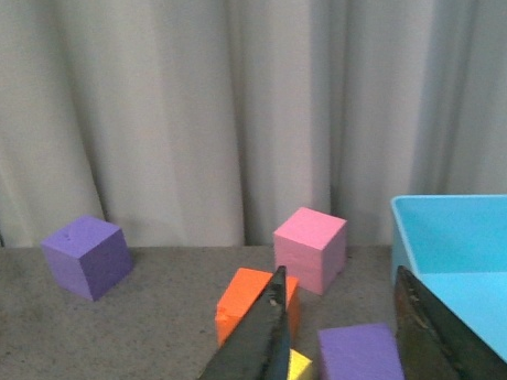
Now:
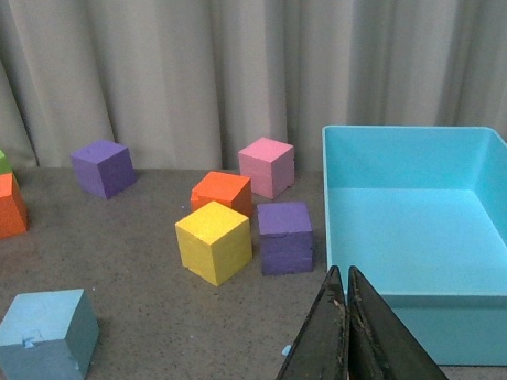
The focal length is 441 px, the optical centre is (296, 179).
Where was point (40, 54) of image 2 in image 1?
out of view
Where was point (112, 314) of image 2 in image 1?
out of view
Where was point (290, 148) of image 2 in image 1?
[342, 224]
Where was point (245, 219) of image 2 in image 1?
[306, 364]
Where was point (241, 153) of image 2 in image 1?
[278, 235]
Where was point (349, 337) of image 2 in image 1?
on the gripper
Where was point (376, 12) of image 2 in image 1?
[451, 40]
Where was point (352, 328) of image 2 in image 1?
on the gripper
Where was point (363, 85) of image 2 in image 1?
[431, 134]
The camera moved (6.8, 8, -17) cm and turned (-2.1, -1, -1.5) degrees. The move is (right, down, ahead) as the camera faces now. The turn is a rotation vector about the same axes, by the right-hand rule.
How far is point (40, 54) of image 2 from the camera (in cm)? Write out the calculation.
Same point in image 1: out of view, so can't triangulate
Depth by eye ≈ 62.0 cm
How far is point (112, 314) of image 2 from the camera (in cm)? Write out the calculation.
Same point in image 1: out of view, so can't triangulate
Depth by eye ≈ 45.9 cm
